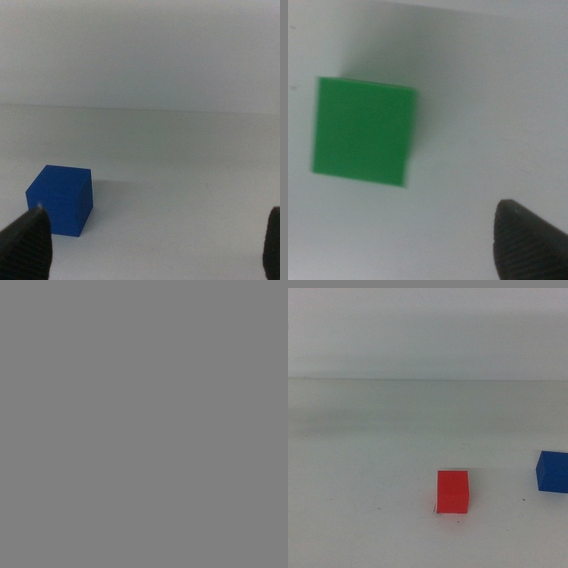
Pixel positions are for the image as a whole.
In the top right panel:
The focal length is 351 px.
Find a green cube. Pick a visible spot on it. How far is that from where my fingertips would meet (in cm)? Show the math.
Where the fingertips would meet: at (389, 226), depth ≈ 11.9 cm
Green cube: at (364, 130), depth ≈ 18.4 cm
Forward = object depth - fingertip depth = 18.4 - 11.9 = 6.5 cm
Right of the fingertips ≈ -1.1 cm
Down from the fingertips ≈ -3.5 cm
Distance = √(forward² + right² + down²) = √(6.5² + (-1.1)² + (-3.5)²) = 7.5 cm
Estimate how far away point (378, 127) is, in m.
0.183
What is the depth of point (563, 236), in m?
0.090
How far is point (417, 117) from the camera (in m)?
0.229
